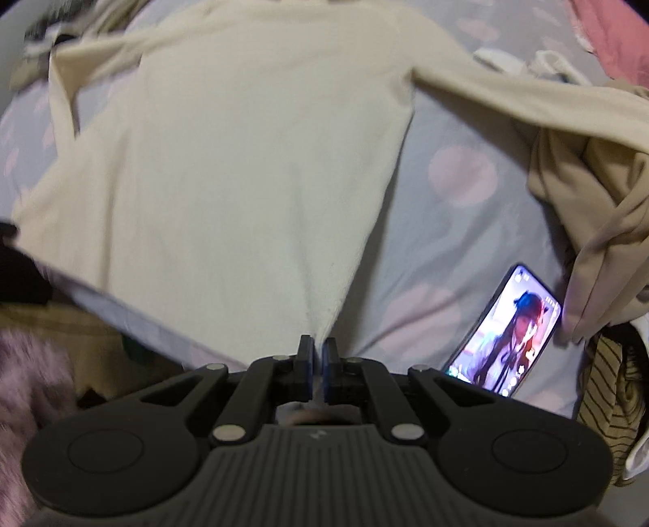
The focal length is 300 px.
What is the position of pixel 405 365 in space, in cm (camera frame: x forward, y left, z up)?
(23.4, -6.8, -7.7)

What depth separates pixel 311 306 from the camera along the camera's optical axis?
23.9cm

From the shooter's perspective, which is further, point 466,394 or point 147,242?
point 147,242

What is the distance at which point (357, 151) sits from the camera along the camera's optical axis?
26.2cm

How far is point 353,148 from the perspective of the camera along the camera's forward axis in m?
0.262

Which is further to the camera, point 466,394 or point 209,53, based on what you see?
point 209,53

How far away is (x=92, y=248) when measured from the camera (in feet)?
0.904

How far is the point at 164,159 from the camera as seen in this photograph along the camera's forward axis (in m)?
0.280

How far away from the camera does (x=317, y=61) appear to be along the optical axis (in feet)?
0.954

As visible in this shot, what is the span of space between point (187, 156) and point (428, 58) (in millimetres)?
310

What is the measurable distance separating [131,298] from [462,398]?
0.300m

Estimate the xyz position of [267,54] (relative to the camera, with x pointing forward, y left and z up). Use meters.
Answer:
(0.299, 0.067, 0.267)

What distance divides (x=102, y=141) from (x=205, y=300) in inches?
10.81

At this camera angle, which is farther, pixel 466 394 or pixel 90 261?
pixel 90 261

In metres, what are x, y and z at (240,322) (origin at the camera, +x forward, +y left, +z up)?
(0.246, 0.069, -0.043)

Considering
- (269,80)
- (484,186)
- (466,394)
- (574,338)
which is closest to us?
(466,394)

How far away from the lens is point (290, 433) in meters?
0.056

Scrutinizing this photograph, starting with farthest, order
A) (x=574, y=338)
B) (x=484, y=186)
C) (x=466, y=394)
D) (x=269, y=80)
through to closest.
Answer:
(x=269, y=80) → (x=484, y=186) → (x=574, y=338) → (x=466, y=394)

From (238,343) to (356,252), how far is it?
0.406 feet

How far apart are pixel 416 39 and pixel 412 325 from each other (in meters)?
0.361

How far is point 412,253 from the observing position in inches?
9.80

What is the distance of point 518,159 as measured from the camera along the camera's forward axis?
0.257 metres

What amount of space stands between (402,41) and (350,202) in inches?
10.19
